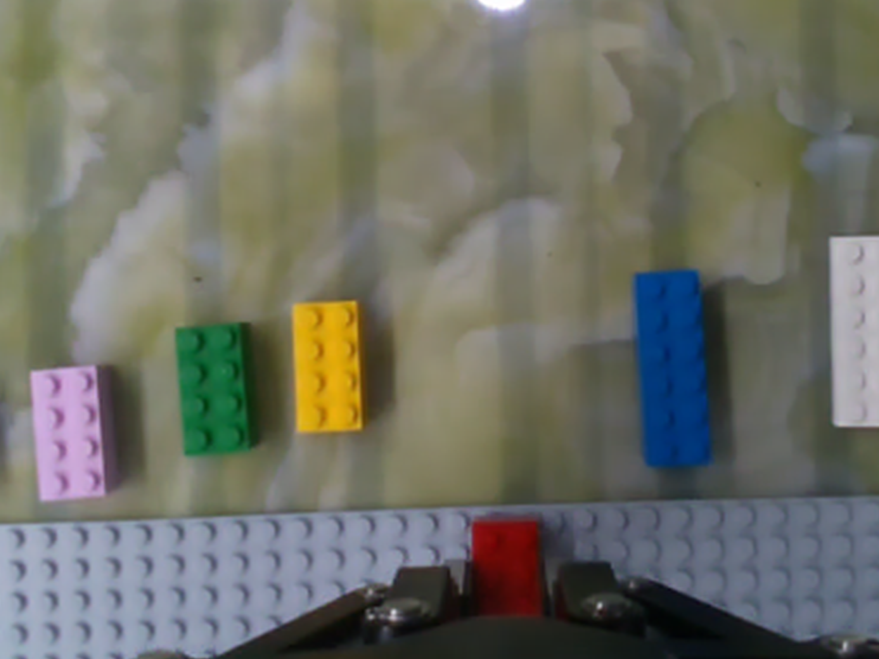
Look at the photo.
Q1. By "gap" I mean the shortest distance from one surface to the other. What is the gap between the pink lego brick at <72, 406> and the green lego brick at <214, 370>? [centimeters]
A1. 1.6 centimeters.

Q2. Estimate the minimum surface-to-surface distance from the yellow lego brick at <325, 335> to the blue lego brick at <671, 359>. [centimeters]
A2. 6.8 centimeters.

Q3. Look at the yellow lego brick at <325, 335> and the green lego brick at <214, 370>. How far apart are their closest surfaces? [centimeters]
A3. 1.0 centimeters.

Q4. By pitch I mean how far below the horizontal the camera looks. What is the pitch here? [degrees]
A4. 85 degrees.

